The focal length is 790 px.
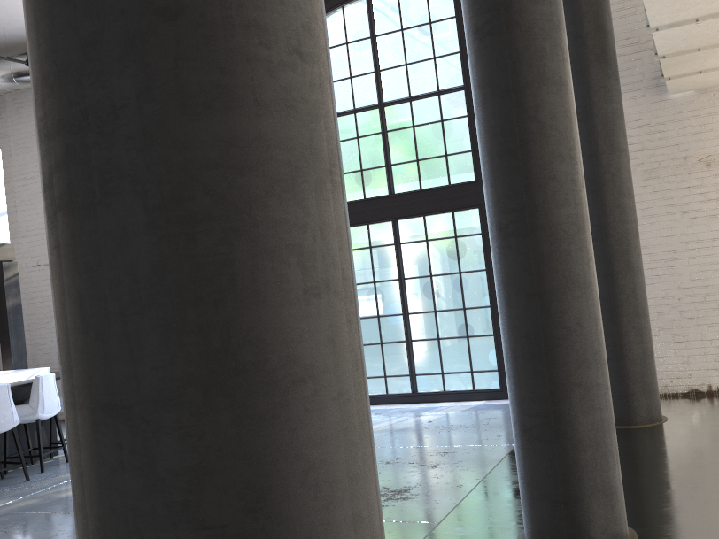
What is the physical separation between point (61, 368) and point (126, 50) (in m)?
0.52

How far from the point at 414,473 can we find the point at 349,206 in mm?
4375

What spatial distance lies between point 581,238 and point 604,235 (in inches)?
117

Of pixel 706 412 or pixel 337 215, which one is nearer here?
pixel 337 215

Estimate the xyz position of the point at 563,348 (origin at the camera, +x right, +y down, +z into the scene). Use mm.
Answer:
(1023, 395, 3960)

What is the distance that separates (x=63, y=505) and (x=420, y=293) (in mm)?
4700

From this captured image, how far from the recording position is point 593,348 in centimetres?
401

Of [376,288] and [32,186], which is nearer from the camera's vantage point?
[376,288]

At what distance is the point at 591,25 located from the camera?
269 inches

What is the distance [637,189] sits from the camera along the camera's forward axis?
26.4 ft

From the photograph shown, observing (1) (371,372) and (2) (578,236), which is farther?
(1) (371,372)

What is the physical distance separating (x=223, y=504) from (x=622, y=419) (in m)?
6.24

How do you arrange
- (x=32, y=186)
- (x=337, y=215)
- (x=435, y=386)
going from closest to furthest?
(x=337, y=215)
(x=435, y=386)
(x=32, y=186)

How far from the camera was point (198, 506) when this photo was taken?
3.74ft

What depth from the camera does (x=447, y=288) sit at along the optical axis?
30.3ft

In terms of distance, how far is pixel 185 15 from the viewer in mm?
1164

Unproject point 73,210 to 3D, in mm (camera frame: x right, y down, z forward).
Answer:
(-441, -91, 1199)

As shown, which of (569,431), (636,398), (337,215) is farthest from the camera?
(636,398)

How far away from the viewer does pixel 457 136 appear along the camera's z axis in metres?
9.13

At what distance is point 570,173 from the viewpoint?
13.2ft

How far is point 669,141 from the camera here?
791 cm

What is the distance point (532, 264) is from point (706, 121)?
4768mm

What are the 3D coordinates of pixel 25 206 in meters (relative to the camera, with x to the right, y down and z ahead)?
(-4.94, -0.93, 11.50)
